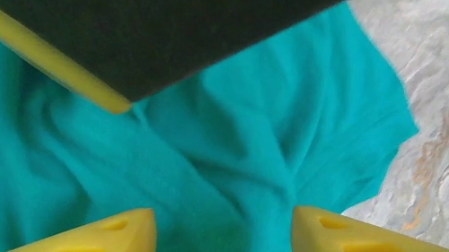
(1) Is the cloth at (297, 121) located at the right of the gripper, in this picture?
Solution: yes
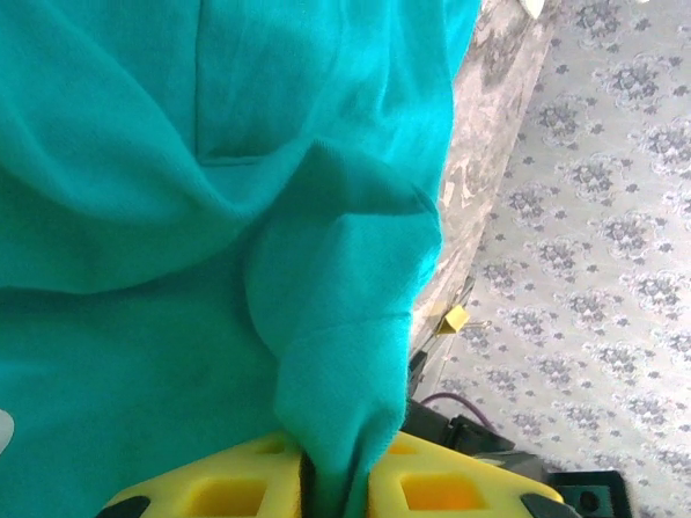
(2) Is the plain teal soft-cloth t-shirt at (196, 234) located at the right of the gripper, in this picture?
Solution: no
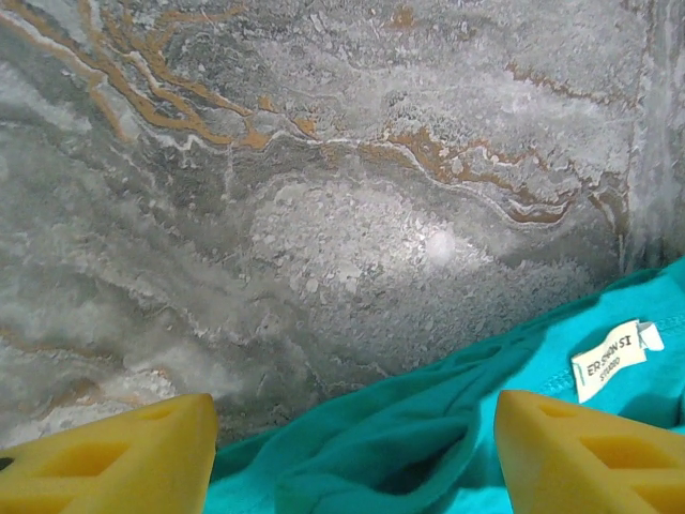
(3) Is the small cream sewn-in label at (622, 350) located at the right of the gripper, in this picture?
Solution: yes
